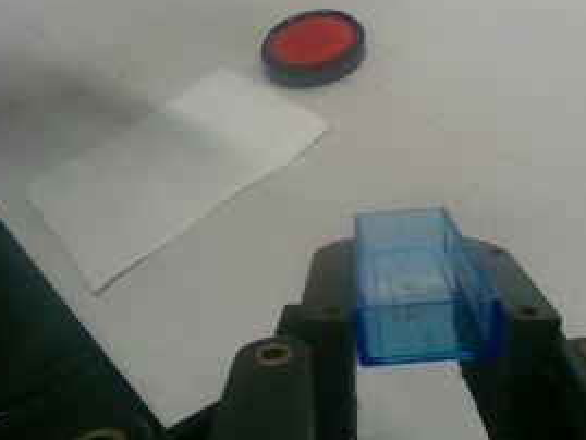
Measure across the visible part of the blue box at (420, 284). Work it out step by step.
Real size ≈ 2.4 cm
Edge pixels: (353, 289), (490, 280)
Size in pixels = √((490 − 353)² + (289 − 280)²) = 137 px
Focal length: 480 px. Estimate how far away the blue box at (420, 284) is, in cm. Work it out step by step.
Distance from the camera = focal length × real size ÷ size in pixels = 480 × 2.4 ÷ 137 = 8.4 cm
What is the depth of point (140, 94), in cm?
32.0
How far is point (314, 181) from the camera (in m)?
0.252
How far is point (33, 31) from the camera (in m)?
0.391
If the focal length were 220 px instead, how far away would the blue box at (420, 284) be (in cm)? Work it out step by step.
Distance from the camera = focal length × real size ÷ size in pixels = 220 × 2.4 ÷ 137 = 3.9 cm
